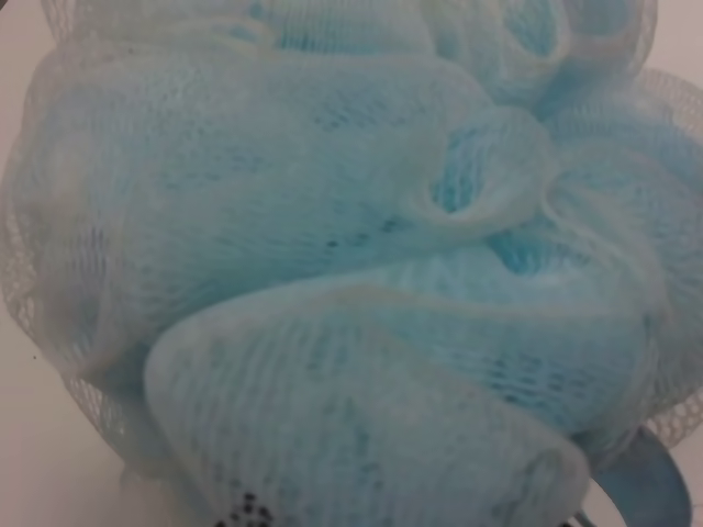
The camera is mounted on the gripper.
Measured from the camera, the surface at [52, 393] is 38.6 cm away.
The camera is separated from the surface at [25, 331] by 37.4 cm.
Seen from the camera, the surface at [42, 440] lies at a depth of 37.8 cm.
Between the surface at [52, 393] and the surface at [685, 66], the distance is 40.4 cm.
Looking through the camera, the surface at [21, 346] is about 39.9 cm away.
